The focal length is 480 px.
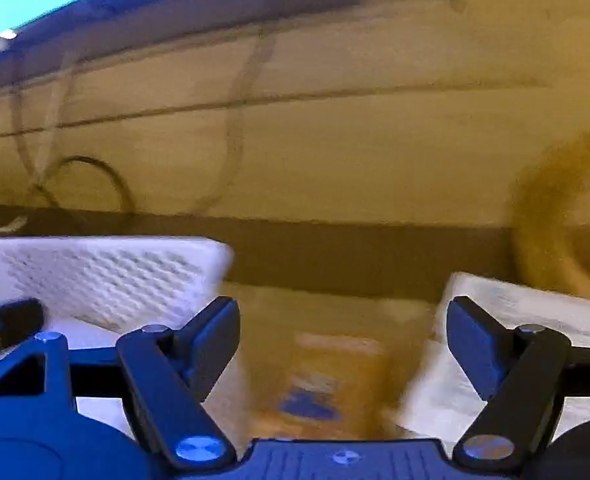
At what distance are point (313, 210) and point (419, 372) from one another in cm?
17.7

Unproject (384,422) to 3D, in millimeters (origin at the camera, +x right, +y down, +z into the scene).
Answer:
(64, 137, 345)

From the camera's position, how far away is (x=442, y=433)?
30.2 cm

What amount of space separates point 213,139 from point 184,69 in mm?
73

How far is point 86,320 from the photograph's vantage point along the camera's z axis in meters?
0.430

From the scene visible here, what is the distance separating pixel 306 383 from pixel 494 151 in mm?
229

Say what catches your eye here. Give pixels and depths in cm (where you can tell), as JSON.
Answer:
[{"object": "white printed packet", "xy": [560, 326]}, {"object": "basket", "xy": [88, 271], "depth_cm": 39.2}, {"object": "yellow box", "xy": [324, 386], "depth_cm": 35.7}]

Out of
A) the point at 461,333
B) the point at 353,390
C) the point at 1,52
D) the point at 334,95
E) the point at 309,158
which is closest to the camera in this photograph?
the point at 461,333

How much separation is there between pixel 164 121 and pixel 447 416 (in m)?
0.380

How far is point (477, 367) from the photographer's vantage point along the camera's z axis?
10.0cm

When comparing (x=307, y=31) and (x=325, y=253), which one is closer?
(x=307, y=31)

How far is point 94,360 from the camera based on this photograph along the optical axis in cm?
8.9

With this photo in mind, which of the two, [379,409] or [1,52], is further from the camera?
[1,52]

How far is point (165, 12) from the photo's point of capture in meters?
0.422

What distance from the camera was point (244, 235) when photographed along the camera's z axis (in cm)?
52.0

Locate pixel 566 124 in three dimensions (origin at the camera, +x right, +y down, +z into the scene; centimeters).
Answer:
(20.0, -8.2, 31.5)

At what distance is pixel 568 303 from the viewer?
32.7cm

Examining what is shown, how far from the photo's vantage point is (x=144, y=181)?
0.545 m
